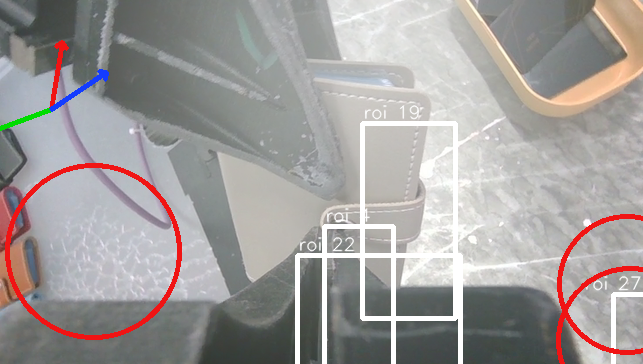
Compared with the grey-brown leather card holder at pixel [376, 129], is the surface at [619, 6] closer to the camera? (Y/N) N
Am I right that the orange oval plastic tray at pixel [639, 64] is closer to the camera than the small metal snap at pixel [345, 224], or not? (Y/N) N
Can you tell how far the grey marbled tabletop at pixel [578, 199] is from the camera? About 12.4 in
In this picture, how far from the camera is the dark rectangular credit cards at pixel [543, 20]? About 12.9 in
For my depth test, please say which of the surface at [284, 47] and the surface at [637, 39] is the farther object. The surface at [637, 39]
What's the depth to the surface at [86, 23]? About 4.0 in
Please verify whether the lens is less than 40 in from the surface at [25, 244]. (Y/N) Y
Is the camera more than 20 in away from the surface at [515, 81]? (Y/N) N
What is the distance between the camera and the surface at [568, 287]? About 12.2 in
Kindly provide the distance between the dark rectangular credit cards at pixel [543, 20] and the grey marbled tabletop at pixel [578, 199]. About 6.4 in
